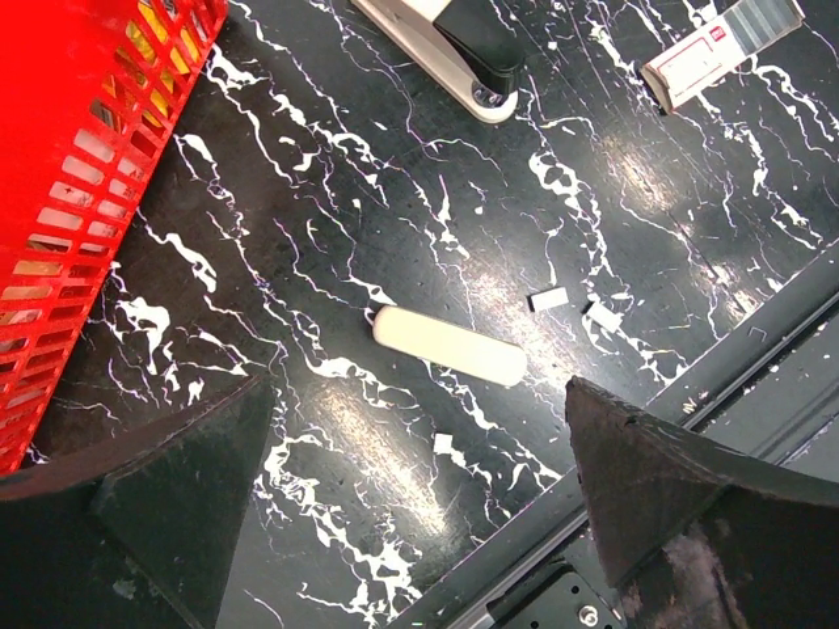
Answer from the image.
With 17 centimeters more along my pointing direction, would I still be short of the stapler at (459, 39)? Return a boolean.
true
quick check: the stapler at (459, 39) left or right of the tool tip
right
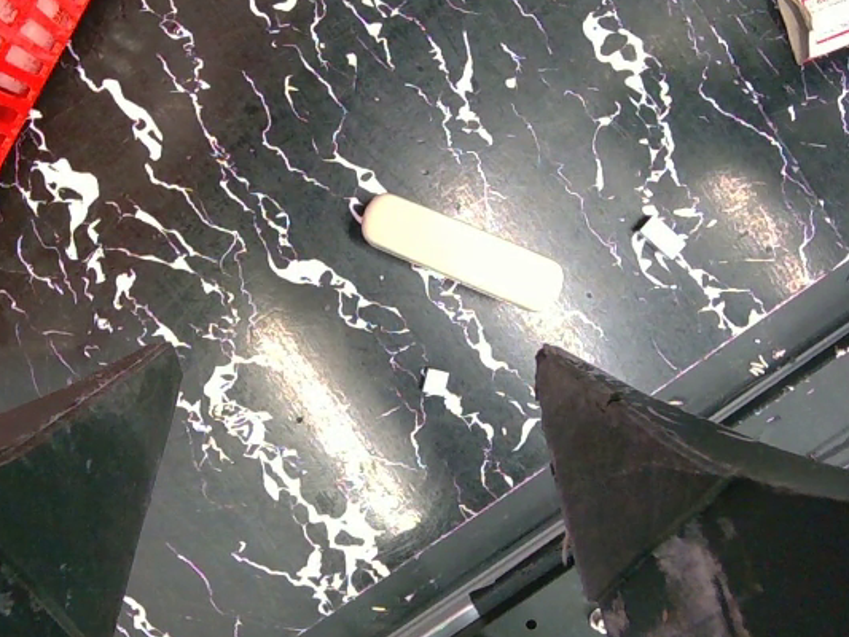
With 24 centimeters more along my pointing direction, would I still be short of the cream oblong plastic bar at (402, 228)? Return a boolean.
false
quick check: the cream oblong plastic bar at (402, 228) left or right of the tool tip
right
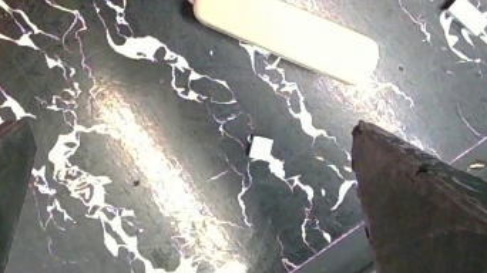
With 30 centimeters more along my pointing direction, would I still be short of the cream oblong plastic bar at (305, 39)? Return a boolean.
false
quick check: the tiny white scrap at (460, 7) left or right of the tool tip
right
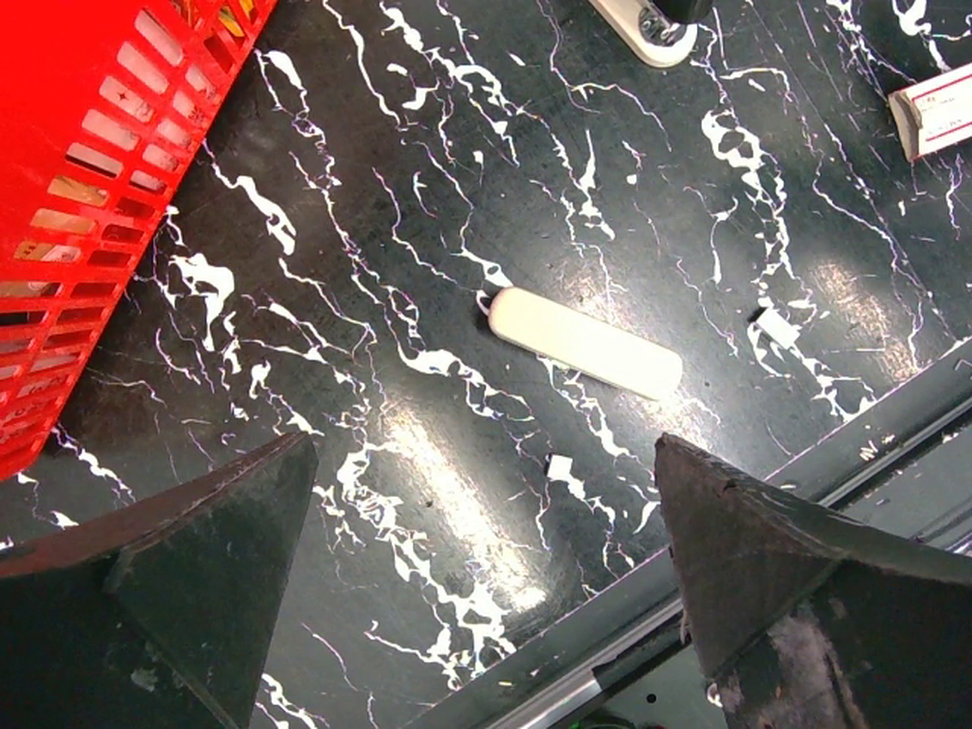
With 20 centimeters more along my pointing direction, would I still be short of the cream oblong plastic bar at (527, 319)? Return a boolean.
false
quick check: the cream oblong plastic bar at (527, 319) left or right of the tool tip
right
